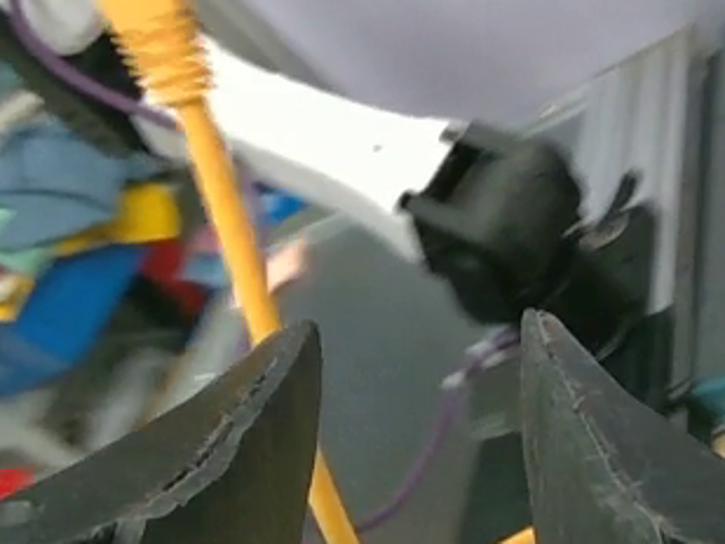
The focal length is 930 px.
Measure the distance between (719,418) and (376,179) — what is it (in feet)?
0.676

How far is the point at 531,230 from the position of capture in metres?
0.453

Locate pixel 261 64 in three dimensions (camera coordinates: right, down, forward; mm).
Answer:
(-87, -182, 814)

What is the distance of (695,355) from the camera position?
1.377ft

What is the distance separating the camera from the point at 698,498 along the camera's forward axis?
7.4 cm

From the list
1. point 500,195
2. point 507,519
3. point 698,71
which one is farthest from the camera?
point 698,71

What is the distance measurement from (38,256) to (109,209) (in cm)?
14.1

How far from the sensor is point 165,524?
2.85 inches

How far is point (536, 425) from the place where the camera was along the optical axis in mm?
119

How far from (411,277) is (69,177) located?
1038 millimetres

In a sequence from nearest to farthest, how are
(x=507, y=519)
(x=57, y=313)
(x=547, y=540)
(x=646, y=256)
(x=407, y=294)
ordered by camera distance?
(x=547, y=540), (x=507, y=519), (x=646, y=256), (x=407, y=294), (x=57, y=313)

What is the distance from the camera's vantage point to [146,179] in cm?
176.2

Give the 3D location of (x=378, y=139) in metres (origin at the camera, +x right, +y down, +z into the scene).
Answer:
(0.009, -0.071, 0.495)

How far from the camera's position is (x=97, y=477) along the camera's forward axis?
87mm

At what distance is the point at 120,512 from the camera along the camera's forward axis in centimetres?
7.5

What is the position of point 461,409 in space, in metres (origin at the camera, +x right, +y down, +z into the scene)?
(0.064, 0.087, 0.597)

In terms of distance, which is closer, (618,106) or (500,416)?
(500,416)

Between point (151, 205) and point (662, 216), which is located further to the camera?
point (151, 205)

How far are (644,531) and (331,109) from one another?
46.8 centimetres

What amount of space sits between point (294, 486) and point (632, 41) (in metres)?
0.675

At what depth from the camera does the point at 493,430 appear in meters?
0.559

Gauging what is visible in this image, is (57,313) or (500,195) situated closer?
(500,195)

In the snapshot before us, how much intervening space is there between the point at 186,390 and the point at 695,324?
56.4 centimetres
